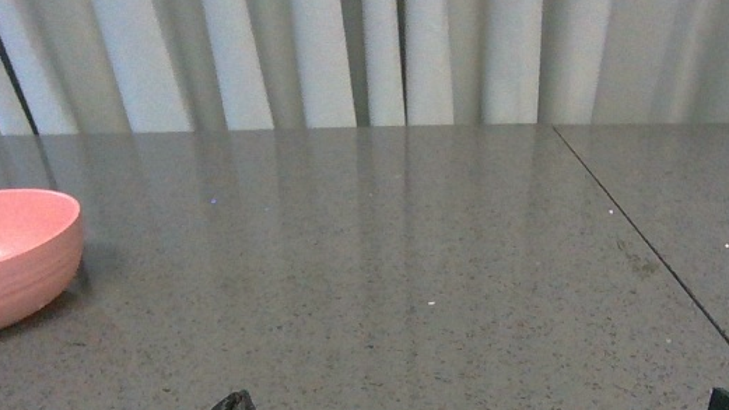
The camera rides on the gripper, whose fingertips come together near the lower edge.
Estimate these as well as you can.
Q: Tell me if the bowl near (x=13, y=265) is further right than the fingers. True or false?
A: false
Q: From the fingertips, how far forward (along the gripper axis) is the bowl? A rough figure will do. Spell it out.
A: seven inches
